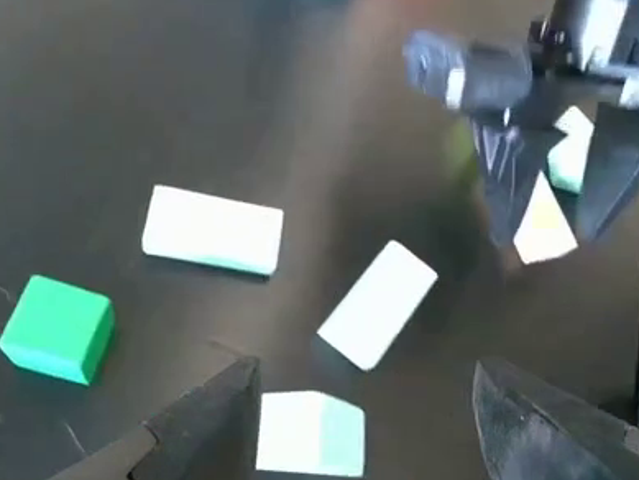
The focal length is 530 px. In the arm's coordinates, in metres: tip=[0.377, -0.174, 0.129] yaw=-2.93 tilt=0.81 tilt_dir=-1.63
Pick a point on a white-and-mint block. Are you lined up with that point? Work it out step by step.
White-and-mint block: at (309, 436)
Where the gripper would land if lowered straight down: (274, 455)
Offset right in the image ≈ 0.013 m
Offset up in the image ≈ 0.007 m
Image right, in the arm's axes = (cos(yaw), sin(yaw)) = (cos(-2.93), sin(-2.93)) = (-0.978, -0.210)
Image up, in the arm's axes = (-sin(yaw), cos(yaw)) = (0.210, -0.978)
Move = offset right * image right + offset up * image up = 0.013 * (-0.978, -0.210) + 0.007 * (0.210, -0.978) = (-0.011, -0.010) m
Target = tip + move = (0.377, -0.174) + (-0.011, -0.010) = (0.366, -0.184) m
Distance to move = sqrt((-0.011)^2 + (-0.010)^2) = 0.015 m
Lined up (within 0.02 m)? 0.015 < 0.02, so yes
